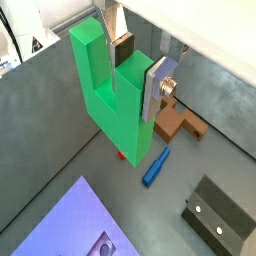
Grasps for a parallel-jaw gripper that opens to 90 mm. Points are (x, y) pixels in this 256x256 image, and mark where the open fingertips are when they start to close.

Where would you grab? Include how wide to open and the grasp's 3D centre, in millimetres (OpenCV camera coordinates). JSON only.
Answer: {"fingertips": [[150, 160], [163, 174]], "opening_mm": 44, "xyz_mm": [84, 74, 410]}

